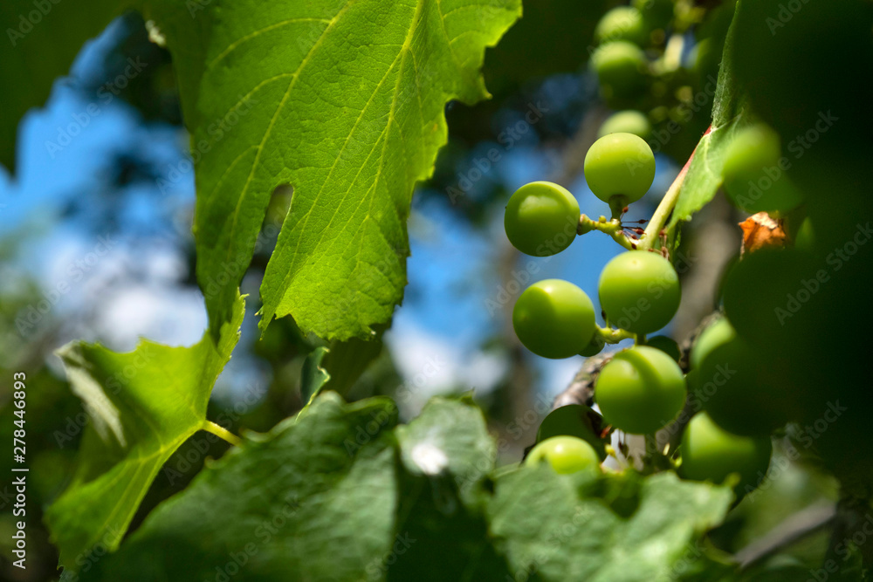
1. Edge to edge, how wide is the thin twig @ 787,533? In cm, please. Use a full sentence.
Measured across, the thin twig @ 787,533 comes to 0.6 centimeters.
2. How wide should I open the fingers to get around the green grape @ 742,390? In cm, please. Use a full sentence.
In reality, the green grape @ 742,390 is 1.4 centimeters wide.
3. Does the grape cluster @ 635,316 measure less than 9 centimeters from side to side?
yes
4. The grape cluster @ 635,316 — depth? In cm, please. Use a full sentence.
The distance from the camera to the grape cluster @ 635,316 is 15.7 centimeters.
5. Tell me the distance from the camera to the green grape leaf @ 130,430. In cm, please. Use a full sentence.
The camera's distance to the green grape leaf @ 130,430 comes out to 18.4 centimeters.
